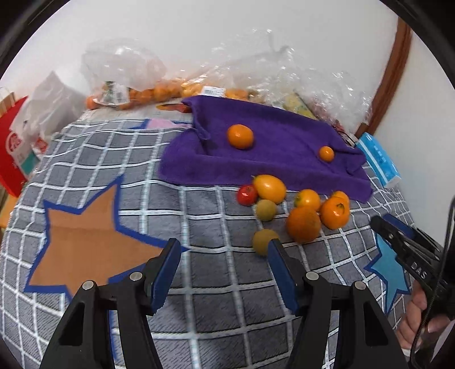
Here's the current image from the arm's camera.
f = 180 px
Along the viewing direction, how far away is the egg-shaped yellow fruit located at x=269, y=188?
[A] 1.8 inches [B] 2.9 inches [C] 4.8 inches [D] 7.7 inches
[D] 7.7 inches
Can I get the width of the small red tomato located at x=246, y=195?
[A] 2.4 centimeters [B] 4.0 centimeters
[A] 2.4 centimeters
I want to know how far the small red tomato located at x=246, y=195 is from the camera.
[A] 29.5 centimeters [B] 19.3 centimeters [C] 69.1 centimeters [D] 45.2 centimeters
[B] 19.3 centimeters
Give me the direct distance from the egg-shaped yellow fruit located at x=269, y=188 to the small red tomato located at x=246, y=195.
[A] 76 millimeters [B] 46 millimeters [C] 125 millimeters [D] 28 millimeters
[D] 28 millimeters
